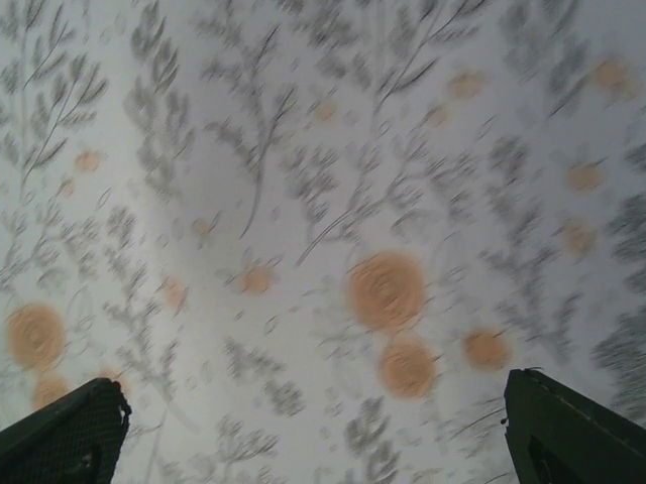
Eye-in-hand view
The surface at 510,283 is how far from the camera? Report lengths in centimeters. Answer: That's 20.9 centimeters.
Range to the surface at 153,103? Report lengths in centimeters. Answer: It's about 23.0 centimeters away.
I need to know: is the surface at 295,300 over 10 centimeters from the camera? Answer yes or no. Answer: yes
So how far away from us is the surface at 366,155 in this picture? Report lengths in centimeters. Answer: It's 21.6 centimeters away.
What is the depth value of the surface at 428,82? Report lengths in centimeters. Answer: 21.1 centimeters, roughly.
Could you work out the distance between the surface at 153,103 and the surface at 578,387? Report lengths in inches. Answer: 10.1 inches or so.
